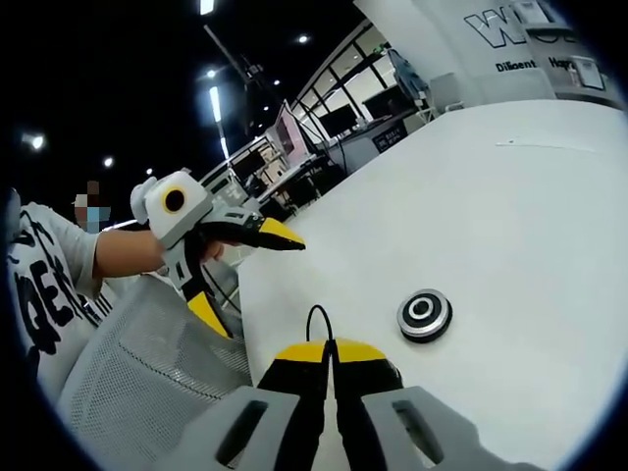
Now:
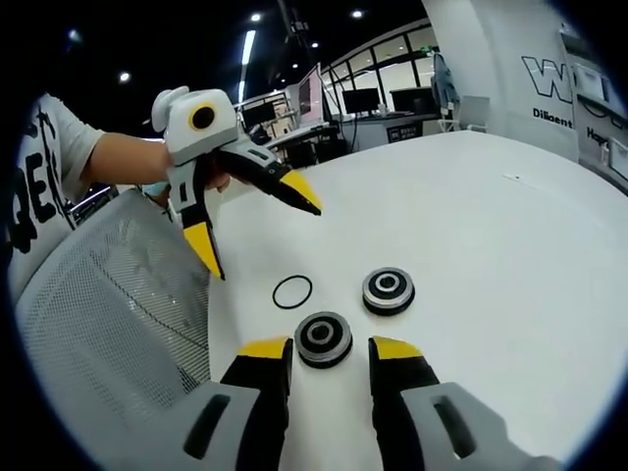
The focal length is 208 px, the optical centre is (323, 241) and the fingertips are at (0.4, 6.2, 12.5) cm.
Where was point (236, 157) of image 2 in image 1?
[218, 224]
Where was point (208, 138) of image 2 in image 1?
[186, 217]
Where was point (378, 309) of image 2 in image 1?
[418, 338]
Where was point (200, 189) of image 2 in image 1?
[195, 263]
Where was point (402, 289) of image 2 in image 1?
[438, 311]
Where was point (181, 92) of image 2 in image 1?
[150, 184]
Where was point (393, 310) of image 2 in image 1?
[434, 335]
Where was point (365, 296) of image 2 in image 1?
[402, 328]
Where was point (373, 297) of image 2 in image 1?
[410, 328]
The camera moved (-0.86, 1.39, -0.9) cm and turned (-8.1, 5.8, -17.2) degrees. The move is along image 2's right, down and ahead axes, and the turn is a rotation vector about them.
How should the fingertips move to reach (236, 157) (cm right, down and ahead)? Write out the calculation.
In image 1: (218, 224)
Lens distortion: too large to triangulate
Depth: about 18.6 cm
Right of the camera: about -8.7 cm
Down from the camera: about -8.5 cm
From the fingertips = (right, down, depth) - fingertips = (-8.7, -8.5, 18.6) - (0.4, 6.2, 12.5) = (-9.1, -14.7, 6.1) cm
Between the fingers? no
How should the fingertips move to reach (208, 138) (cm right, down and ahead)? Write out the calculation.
In image 1: (186, 217)
Lens distortion: too large to triangulate
Depth: about 16.3 cm
Right of the camera: about -11.2 cm
Down from the camera: about -10.0 cm
From the fingertips = (right, down, depth) - fingertips = (-11.2, -10.0, 16.3) - (0.4, 6.2, 12.5) = (-11.6, -16.2, 3.8) cm
Between the fingers? no
